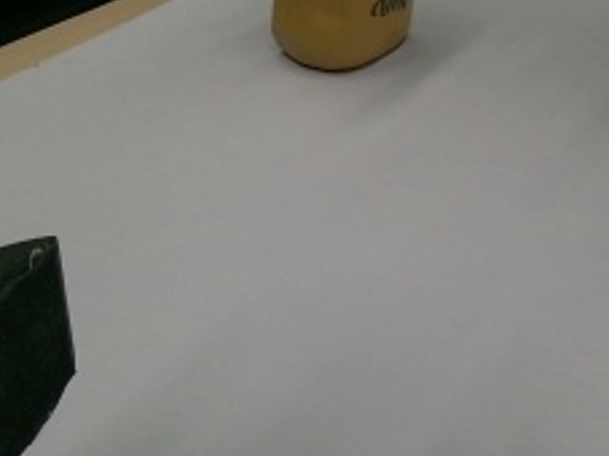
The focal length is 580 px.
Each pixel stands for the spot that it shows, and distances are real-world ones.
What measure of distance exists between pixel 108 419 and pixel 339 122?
0.181 m

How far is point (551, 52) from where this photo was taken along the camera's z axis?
13.23 inches

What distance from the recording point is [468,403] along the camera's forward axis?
170mm

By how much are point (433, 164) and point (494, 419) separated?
128mm

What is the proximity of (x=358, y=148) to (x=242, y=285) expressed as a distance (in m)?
0.098

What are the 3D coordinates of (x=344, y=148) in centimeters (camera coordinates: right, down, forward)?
(1.9, -3.7, 27.7)

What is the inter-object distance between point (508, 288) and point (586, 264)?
1.28 inches

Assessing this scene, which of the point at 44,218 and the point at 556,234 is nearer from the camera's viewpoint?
the point at 556,234

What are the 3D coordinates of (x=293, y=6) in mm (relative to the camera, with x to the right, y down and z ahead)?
(-6, -119, 320)

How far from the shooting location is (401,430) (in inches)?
6.52

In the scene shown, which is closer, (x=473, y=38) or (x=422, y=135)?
(x=422, y=135)

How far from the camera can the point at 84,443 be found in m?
0.169

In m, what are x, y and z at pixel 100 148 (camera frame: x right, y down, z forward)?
(-0.100, -0.039, 0.291)

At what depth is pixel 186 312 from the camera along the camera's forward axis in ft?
0.672

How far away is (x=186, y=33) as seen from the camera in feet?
1.278

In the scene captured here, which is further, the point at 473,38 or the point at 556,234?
the point at 473,38

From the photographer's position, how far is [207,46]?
0.371 m

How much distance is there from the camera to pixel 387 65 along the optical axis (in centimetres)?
33.7

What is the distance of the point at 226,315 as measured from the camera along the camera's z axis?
20.3 cm

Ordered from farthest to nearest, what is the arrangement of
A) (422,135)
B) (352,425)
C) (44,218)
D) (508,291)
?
1. (422,135)
2. (44,218)
3. (508,291)
4. (352,425)

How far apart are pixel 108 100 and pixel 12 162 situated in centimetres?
6.6

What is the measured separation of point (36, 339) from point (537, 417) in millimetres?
140

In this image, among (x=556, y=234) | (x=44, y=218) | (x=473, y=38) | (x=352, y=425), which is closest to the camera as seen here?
(x=352, y=425)
